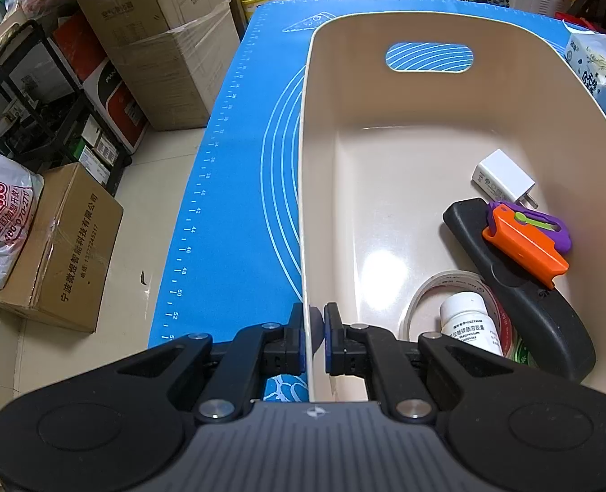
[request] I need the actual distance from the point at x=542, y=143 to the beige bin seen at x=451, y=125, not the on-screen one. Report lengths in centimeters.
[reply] 9.1
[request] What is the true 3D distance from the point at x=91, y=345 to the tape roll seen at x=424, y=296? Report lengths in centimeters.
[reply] 84.3
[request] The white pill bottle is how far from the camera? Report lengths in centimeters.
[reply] 17.9
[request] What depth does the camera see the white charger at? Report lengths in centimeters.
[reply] 23.3
